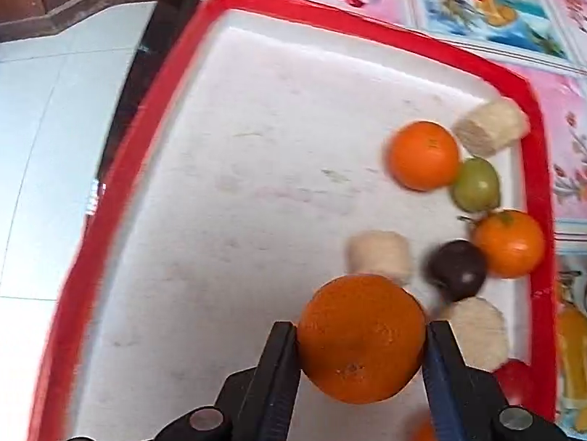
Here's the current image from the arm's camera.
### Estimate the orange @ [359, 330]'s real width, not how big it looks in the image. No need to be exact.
Approx. 3 centimeters.

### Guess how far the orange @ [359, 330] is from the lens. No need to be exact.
Approx. 11 centimeters.

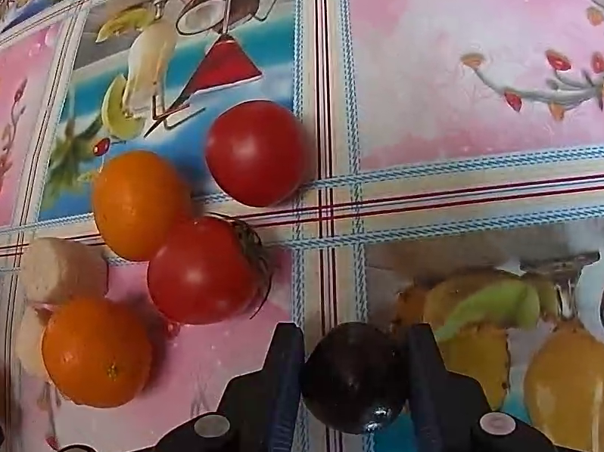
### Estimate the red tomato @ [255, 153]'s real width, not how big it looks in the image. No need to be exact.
Approx. 3 centimeters.

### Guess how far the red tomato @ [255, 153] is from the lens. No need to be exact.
Approx. 13 centimeters.

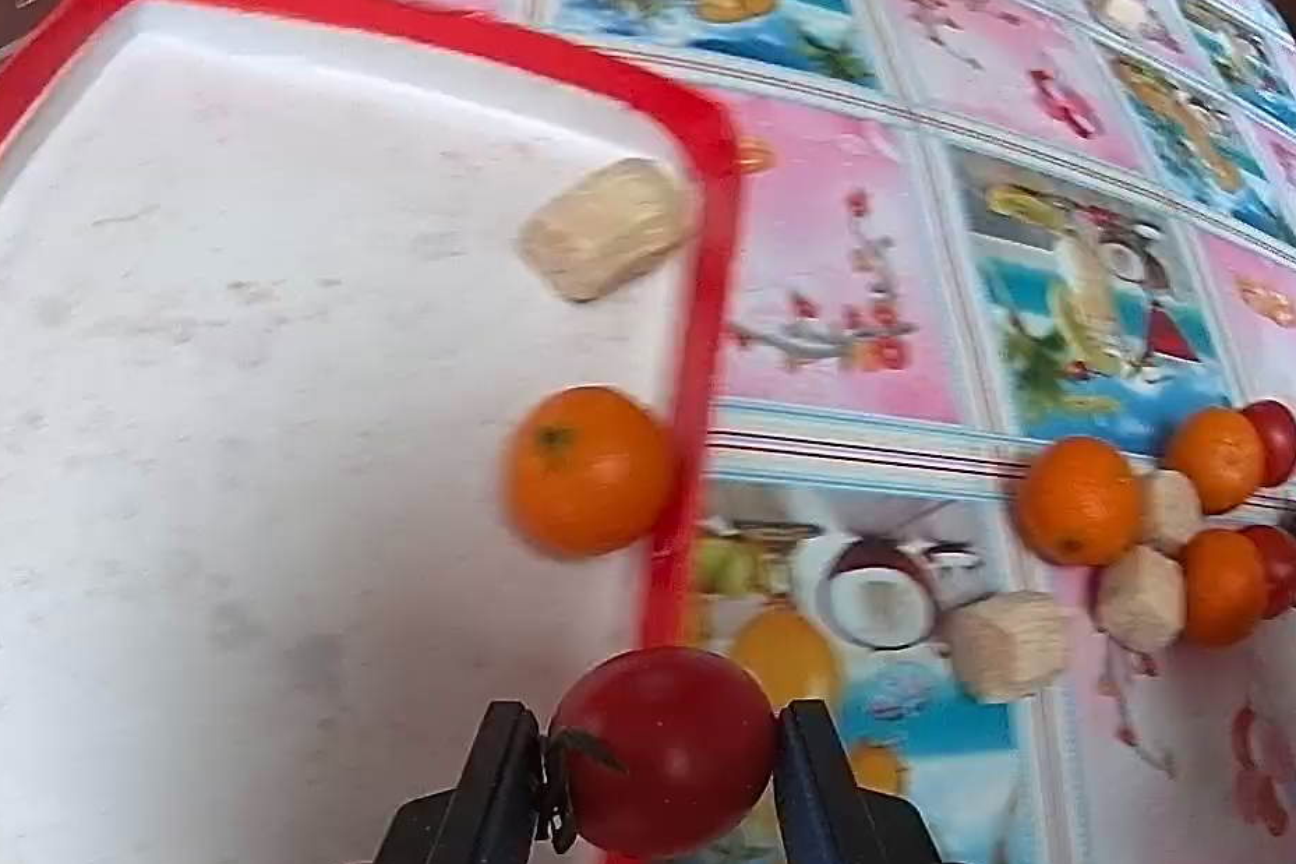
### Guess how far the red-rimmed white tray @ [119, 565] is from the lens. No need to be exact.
Approx. 16 centimeters.

